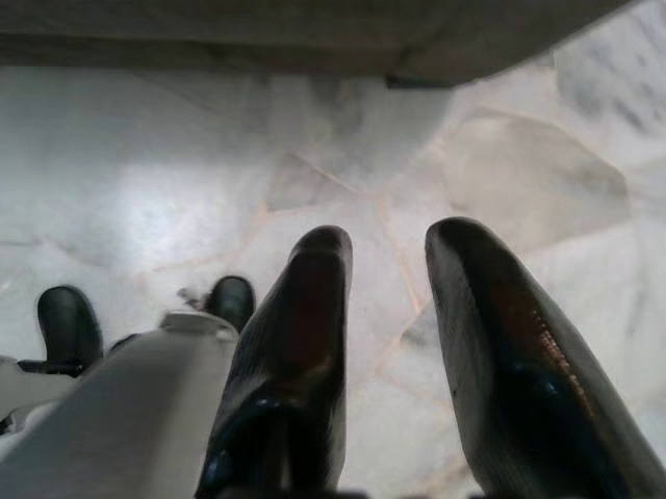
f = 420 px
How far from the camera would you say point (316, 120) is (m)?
approximately 0.636 metres

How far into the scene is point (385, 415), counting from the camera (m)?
approximately 0.653 metres

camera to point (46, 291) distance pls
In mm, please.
approximately 569 millimetres

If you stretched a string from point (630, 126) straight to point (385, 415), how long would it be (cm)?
approximately 67.1 centimetres

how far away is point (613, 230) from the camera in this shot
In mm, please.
approximately 739 millimetres

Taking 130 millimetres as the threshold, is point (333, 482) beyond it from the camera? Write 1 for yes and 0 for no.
0

